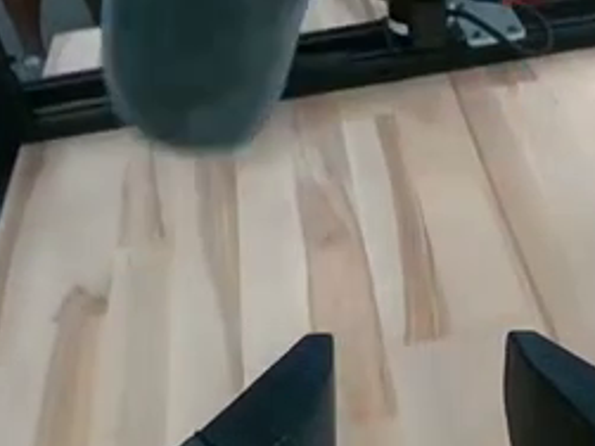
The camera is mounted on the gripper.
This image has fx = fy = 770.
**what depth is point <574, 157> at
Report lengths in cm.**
56.8 centimeters.

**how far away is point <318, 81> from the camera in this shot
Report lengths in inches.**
26.8 inches.

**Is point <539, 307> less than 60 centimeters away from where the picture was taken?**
Yes.

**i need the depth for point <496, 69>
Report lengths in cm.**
66.8 centimeters.

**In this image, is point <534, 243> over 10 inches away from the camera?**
Yes.

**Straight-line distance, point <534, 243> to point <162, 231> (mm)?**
270 millimeters.

